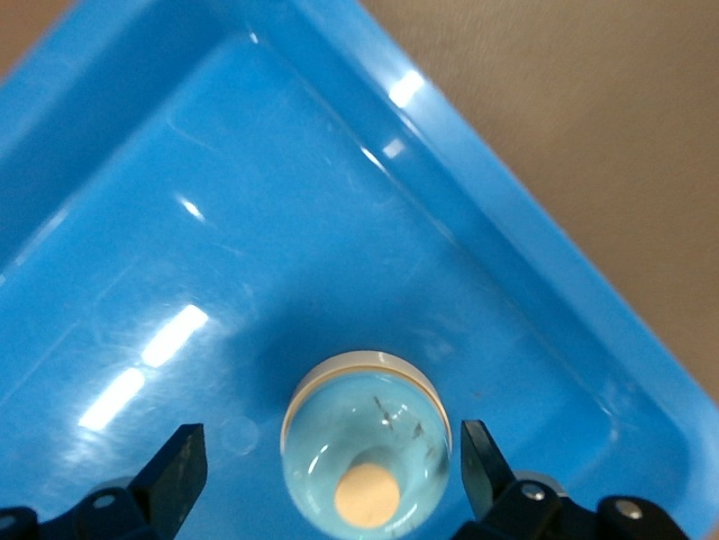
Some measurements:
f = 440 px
> Is the target, the tray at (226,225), left or right of where the fingers are? Answer in a sentence.
Horizontally, the tray is offset from the gripper to the left.
> Along the tool's pointing axis, how far past the tip is the tray? Answer in a sentence.
The approach-axis offset between the TCP and the tray is 0.010 meters.
> how about the tray, up or down from the tool axis in the gripper cam? Answer in a sentence.
Pointing the TCP at the tray means moving it in the image up.
> Should the TCP slide left or right to align with the blue bell? Answer in a sentence.
The blue bell lies to the gripper's right.
> What's the range from the camera to the blue bell? Answer in a sentence.
The distance from the camera to the blue bell comes out to 0.137 meters.
